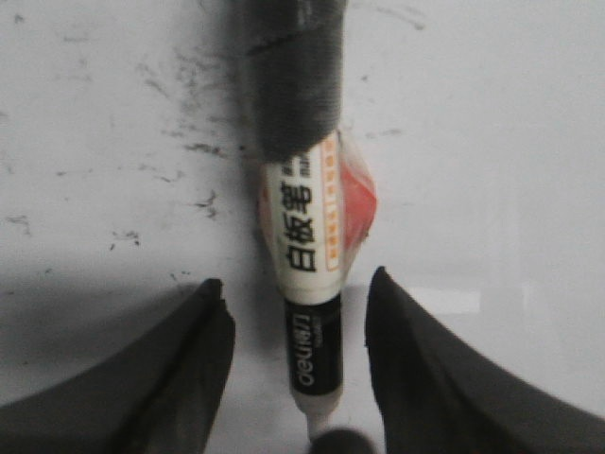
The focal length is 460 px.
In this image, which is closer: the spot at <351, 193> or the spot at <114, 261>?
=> spot at <351, 193>
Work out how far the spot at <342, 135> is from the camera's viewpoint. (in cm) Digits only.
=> 11.6
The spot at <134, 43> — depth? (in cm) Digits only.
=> 10.7
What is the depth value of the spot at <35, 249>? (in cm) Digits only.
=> 13.0
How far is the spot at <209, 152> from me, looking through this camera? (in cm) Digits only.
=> 11.9
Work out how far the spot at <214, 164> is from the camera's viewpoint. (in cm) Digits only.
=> 12.0
